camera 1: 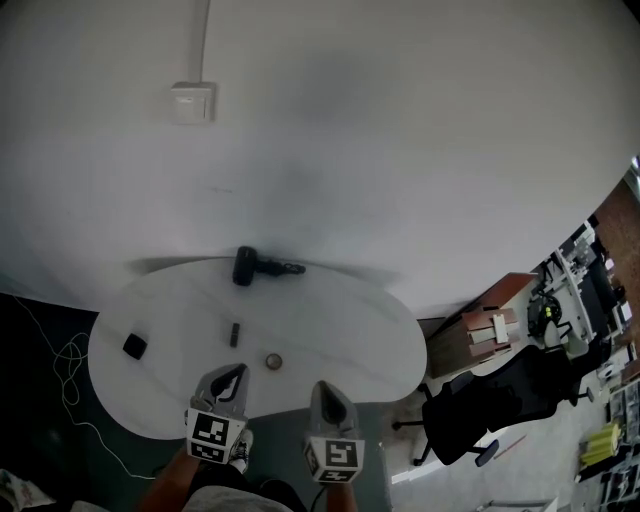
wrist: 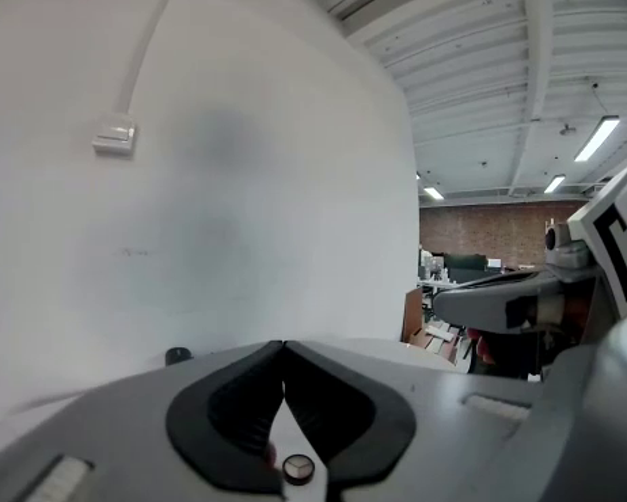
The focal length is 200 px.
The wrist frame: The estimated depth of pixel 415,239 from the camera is 1.65 meters.
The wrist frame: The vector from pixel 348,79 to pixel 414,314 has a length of 1.77 meters.
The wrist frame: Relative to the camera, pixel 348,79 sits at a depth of 0.92 meters.
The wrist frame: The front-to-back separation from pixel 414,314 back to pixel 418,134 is 0.84 meters.
